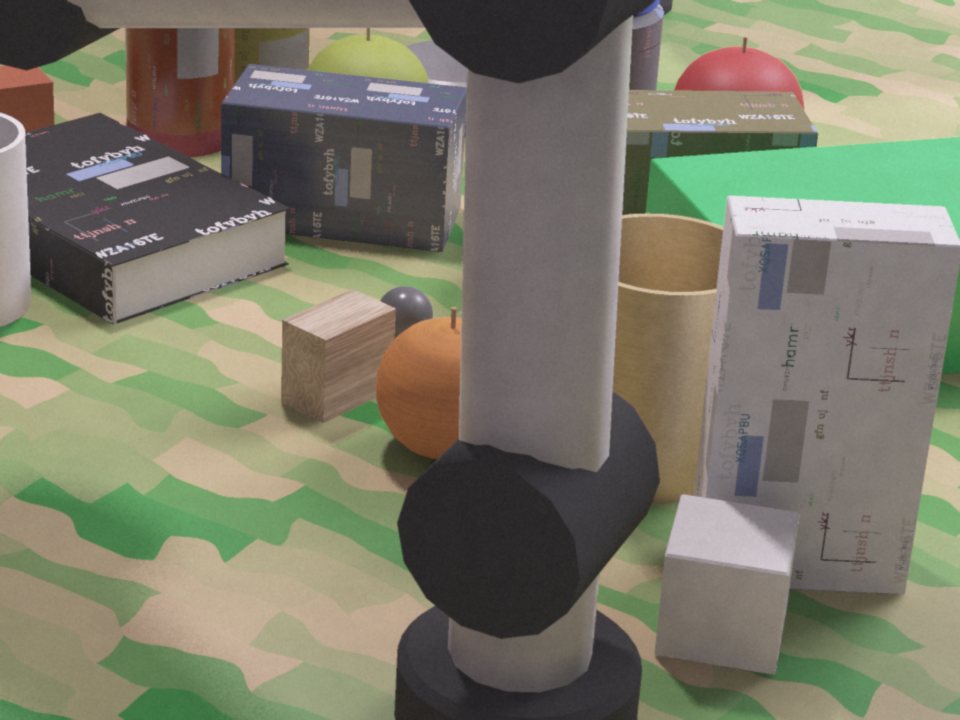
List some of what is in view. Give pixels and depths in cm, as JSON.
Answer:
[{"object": "box", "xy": [349, 153], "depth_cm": 129.7}]

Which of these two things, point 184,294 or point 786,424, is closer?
point 786,424

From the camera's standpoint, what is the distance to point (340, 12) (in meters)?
0.848

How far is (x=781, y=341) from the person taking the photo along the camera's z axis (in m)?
0.970

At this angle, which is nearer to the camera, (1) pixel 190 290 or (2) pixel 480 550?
(2) pixel 480 550

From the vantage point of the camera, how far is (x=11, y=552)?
1019 millimetres

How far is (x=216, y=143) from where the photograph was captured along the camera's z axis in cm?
142.3

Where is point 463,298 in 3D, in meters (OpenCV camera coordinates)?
(-0.006, -0.022, 0.836)

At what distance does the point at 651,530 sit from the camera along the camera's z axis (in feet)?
3.493

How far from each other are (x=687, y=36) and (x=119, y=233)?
1.860 ft

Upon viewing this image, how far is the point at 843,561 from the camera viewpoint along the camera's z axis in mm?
1020

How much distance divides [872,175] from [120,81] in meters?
0.526

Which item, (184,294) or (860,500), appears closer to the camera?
(860,500)

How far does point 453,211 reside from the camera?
1341mm

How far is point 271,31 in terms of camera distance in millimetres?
1454

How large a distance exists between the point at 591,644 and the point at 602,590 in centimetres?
11.3

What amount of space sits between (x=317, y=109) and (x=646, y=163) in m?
0.185

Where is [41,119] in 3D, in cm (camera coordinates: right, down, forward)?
(-26.7, -14.7, 142.3)
